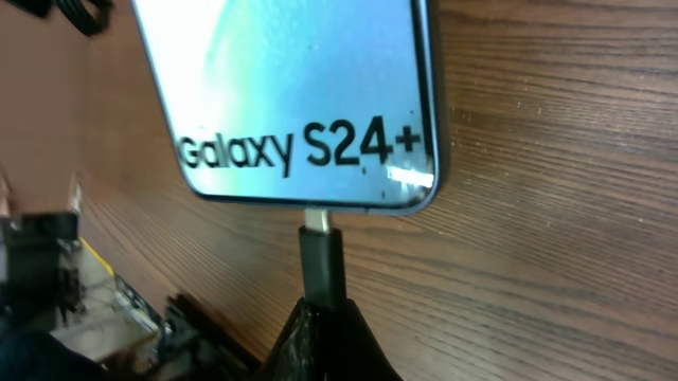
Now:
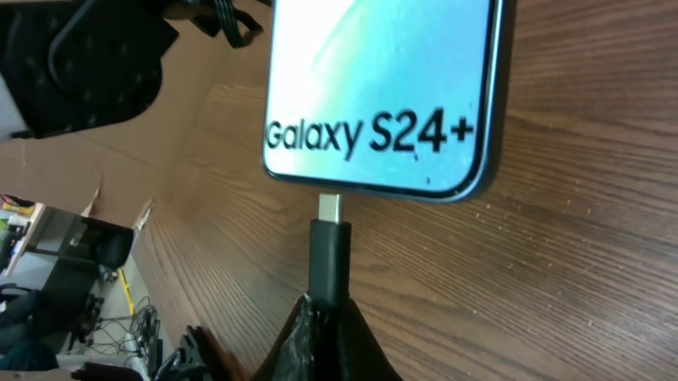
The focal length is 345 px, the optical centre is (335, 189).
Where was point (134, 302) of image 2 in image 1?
[109, 264]
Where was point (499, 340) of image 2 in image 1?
[467, 254]
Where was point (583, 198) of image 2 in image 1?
[532, 97]
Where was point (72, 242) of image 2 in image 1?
[14, 226]
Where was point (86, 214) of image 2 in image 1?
[5, 211]
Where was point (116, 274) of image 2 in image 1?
[78, 243]
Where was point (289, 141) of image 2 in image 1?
moved
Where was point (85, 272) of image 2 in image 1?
[43, 252]
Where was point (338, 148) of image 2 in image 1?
moved
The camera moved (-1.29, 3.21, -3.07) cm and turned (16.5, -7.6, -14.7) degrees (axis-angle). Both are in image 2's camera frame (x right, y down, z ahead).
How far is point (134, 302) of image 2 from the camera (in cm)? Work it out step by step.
In image 1: (109, 264)
Lens distortion: small
With the camera's turn undone = (109, 264) rotated by (-16.5, 7.6, 14.7) degrees = (130, 309)
Shift in y = 309 − 302 = 7 px, too small to triangulate
Estimated depth ≈ 308.8 cm
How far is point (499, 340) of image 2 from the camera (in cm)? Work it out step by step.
In image 1: (467, 254)
Lens distortion: small
With the camera's turn undone = (467, 254) rotated by (-16.5, 7.6, 14.7) degrees = (503, 420)
Shift in y = 420 − 340 = 80 px
Pixels from centre = 420 − 189 = 231 px
Depth = (focal length × move down − pixels from centre × move ahead) ÷ shift = (345 × 3.21 − 231 × (-3.07)) ÷ 80 = (1107.45 − (-709.17)) ÷ 80 = 1816.62 ÷ 80 = 22.7 cm
